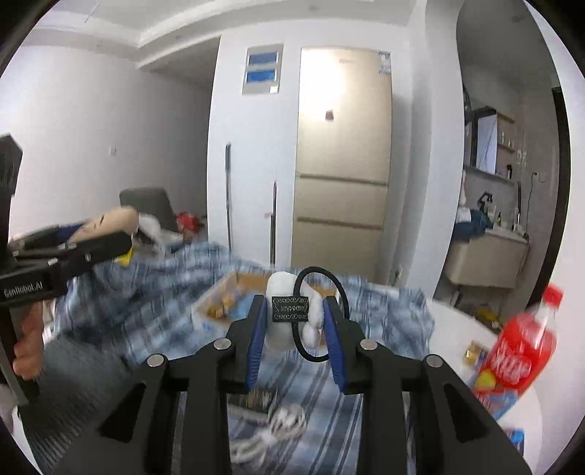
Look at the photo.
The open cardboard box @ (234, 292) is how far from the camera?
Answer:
Depth: 40.7 centimetres.
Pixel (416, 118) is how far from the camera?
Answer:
Depth: 123.6 centimetres.
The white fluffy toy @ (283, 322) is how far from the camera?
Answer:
Depth: 11.7 centimetres.
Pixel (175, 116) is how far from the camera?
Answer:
Depth: 264.9 centimetres.
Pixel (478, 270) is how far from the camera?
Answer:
Depth: 114.7 centimetres.
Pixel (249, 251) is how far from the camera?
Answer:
Depth: 201.2 centimetres.
